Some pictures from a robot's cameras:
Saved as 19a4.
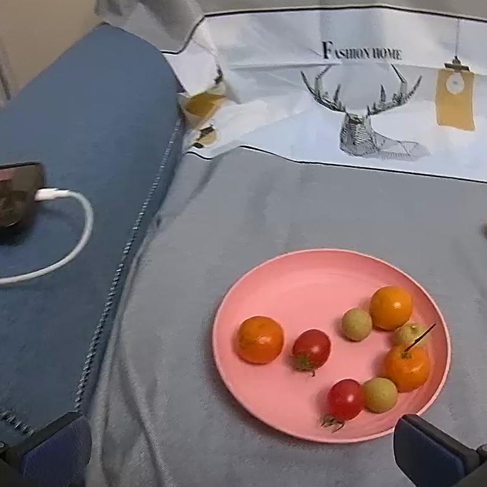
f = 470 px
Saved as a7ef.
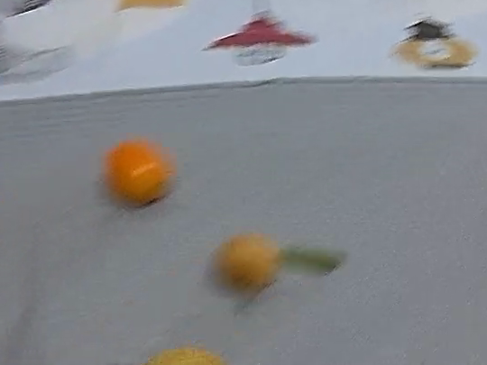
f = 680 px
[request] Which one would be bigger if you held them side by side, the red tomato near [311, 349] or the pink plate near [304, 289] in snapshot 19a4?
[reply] The pink plate
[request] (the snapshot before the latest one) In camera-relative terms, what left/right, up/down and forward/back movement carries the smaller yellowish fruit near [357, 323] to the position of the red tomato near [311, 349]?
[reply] 4.2 cm to the left, 2.0 cm down and 2.1 cm back
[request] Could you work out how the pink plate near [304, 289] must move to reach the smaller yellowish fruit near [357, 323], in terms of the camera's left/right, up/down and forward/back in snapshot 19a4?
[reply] 3.9 cm to the right, 3.0 cm down and 4.3 cm back
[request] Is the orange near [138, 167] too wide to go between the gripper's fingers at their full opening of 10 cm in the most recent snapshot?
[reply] No
